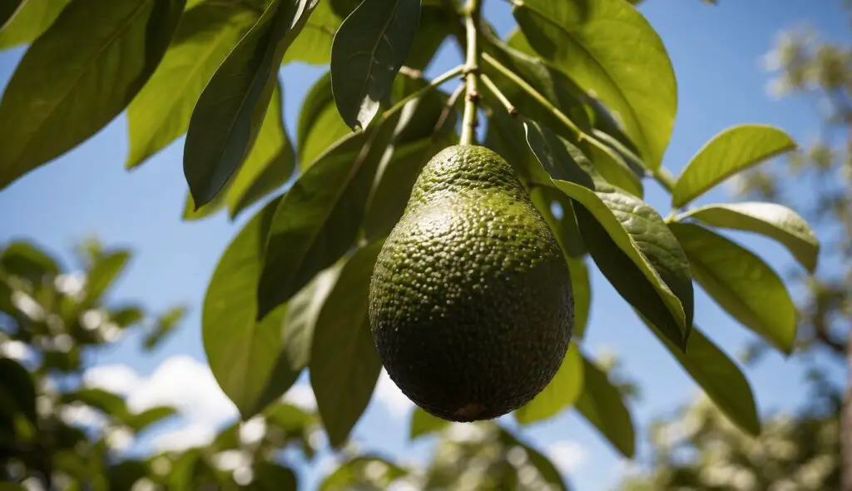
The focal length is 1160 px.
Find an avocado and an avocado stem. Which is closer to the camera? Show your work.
Avocado: at (471, 290), depth ~ 42.2 cm
Avocado stem: at (564, 119), depth ~ 52.3 cm
Comparison: 42.2 < 52.3
Closer to the camera: avocado
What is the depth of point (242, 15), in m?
0.56
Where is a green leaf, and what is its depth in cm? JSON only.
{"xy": [622, 233], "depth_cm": 43.1}
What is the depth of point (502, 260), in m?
0.43
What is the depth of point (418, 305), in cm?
42.5
